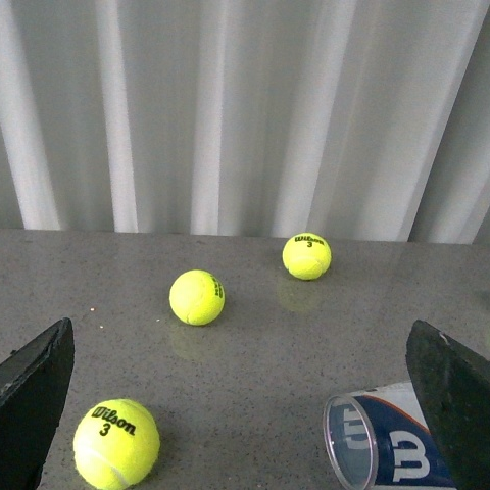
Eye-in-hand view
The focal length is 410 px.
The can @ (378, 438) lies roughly 9.3 inches from the fingertips.
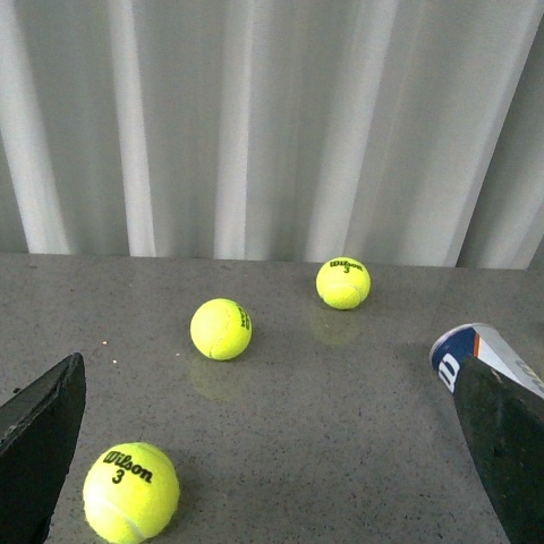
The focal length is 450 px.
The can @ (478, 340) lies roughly 15.3 inches from the fingertips.
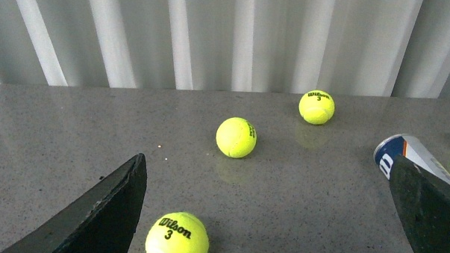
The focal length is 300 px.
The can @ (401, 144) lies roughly 15.7 inches from the fingertips.
